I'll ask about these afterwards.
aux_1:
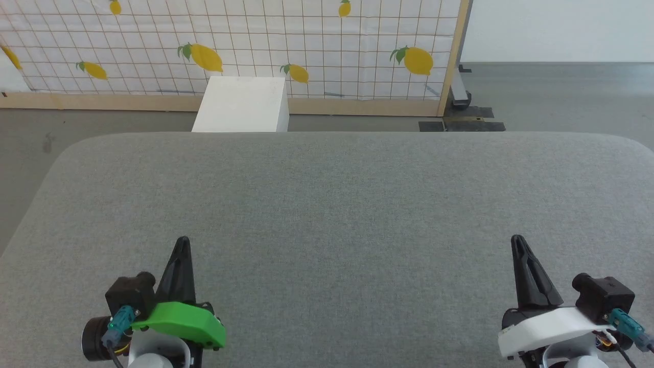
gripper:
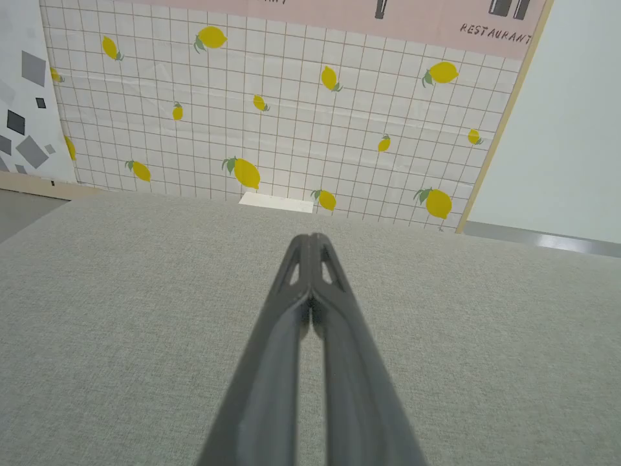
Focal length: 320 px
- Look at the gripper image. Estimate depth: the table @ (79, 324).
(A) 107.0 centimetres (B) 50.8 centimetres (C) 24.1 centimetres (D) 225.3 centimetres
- (C)
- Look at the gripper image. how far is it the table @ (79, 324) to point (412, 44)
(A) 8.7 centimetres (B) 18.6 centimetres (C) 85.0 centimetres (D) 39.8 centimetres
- (C)
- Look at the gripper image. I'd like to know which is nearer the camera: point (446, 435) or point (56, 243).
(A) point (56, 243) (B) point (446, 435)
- (B)
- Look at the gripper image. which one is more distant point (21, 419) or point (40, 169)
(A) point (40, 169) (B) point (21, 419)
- (A)
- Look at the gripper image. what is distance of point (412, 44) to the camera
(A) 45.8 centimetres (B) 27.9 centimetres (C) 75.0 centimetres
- (C)
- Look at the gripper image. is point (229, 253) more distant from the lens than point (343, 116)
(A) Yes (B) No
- (B)
